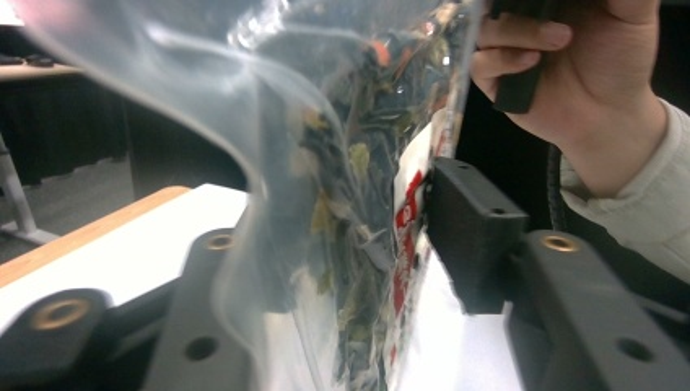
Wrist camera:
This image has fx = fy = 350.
How far away from the viewer does the point at (503,15) sit? Round it.
21 cm
Is the distance from the camera to the point at (83,101) greater than the distance to the point at (513,271)?
yes
How far does the camera sit from the point at (10,258)? Round it.
141 cm
Quick one: depth of the point at (87,144)? Round it.
218 cm
Tell me the distance from the viewpoint to the point at (606,75). Round it.
21 cm
Say the depth of the point at (624,225). Round it.
27 cm
